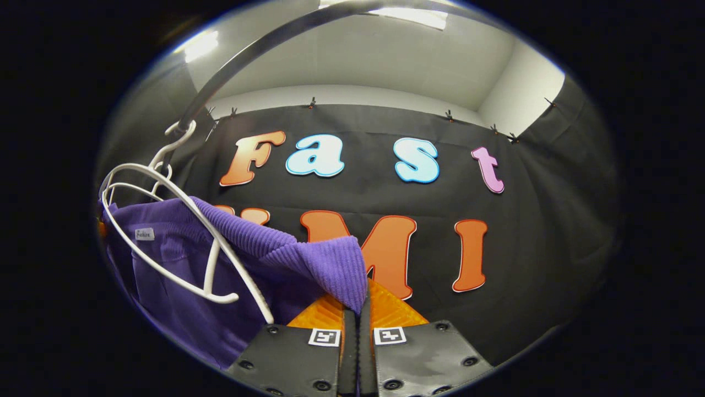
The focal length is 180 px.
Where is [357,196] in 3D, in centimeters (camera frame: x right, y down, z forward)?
(1.1, -2.5, 57.8)

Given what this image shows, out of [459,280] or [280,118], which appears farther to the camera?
[280,118]

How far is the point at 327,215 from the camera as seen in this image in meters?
0.540

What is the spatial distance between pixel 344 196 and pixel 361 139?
0.277m

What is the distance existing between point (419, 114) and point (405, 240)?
65.7 cm

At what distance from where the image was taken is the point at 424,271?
0.487m

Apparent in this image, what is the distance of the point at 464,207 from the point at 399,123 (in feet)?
1.558

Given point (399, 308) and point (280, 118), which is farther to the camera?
point (280, 118)

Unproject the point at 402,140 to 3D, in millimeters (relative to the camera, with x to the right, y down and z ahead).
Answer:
(198, -285, 653)

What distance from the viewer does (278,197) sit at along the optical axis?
22.15 inches

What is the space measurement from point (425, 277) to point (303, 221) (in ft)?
1.416

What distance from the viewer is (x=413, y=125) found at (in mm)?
686

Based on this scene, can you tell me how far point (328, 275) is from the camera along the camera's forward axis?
0.104 meters

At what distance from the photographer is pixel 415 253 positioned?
0.509 meters

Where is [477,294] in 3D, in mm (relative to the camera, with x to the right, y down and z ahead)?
(442, 373, 434)

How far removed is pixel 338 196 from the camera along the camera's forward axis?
1.883 ft

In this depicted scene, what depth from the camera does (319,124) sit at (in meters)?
0.681

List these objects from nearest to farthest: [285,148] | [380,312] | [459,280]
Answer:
[380,312]
[459,280]
[285,148]

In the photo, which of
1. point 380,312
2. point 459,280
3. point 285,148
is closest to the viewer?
point 380,312

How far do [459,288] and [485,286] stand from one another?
0.129 metres

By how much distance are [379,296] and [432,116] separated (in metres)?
0.908

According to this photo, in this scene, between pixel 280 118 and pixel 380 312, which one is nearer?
pixel 380 312

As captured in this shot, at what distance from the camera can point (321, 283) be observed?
10.2 centimetres
